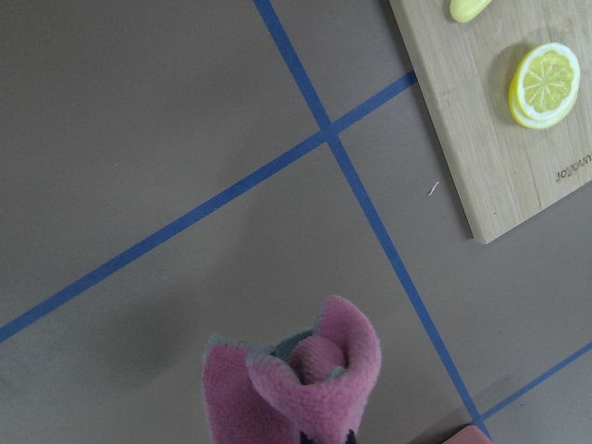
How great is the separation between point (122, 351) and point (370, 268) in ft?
0.737

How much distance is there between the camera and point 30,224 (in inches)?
12.07

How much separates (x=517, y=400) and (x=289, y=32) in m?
0.481

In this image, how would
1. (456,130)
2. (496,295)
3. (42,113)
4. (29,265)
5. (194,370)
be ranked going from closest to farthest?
(42,113), (29,265), (456,130), (194,370), (496,295)

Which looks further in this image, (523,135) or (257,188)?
(523,135)

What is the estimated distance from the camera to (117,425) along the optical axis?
381 mm

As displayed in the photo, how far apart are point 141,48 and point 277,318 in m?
0.241

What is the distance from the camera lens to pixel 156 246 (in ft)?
1.100

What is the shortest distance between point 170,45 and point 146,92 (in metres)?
0.036

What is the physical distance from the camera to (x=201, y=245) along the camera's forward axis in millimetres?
344

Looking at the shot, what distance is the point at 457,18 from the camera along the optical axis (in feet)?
1.026

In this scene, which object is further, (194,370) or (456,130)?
(194,370)

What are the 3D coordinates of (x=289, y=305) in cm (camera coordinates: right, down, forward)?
(-0.6, 7.3, 38.5)

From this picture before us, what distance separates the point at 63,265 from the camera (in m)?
0.322

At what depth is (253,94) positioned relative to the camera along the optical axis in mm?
315

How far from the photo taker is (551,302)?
467 mm

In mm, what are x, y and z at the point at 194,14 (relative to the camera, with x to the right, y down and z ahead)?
(-68, -141, 288)
